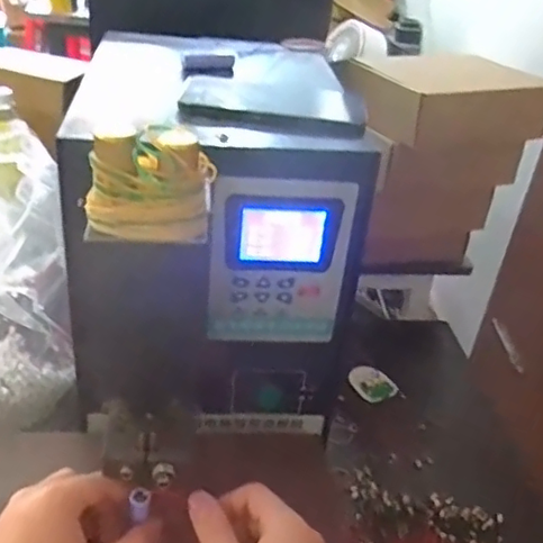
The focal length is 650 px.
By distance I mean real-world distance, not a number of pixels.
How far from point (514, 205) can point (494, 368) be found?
12.24 inches

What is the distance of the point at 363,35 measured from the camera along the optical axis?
1670 millimetres

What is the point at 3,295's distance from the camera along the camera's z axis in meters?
0.553

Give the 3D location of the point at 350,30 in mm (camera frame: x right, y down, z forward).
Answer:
(209, -639, 1735)

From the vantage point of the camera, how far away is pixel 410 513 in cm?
65.6

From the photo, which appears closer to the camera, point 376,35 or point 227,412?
point 227,412

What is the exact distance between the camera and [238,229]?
0.499 meters

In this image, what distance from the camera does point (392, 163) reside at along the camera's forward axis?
82.1 centimetres

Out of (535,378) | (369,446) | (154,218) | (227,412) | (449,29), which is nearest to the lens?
(154,218)

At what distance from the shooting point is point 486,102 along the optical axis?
0.782 metres

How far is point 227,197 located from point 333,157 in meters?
0.082

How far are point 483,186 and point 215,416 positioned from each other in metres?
0.500

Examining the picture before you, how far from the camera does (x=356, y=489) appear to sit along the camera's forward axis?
0.667 m

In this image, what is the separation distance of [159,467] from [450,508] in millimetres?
370

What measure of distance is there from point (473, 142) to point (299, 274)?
407mm

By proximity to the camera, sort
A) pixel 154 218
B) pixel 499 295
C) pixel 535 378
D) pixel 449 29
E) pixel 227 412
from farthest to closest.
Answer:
pixel 449 29 → pixel 499 295 → pixel 535 378 → pixel 227 412 → pixel 154 218

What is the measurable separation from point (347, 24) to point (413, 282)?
1.016m

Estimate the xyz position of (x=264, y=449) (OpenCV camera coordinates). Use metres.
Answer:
(-0.006, 0.149, 0.550)

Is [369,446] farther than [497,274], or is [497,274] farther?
[497,274]

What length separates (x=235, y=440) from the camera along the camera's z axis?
1.804 feet

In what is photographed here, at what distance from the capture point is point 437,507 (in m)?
0.659

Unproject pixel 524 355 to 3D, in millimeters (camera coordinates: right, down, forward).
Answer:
(454, 151, 1182)

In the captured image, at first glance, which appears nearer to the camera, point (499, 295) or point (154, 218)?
point (154, 218)
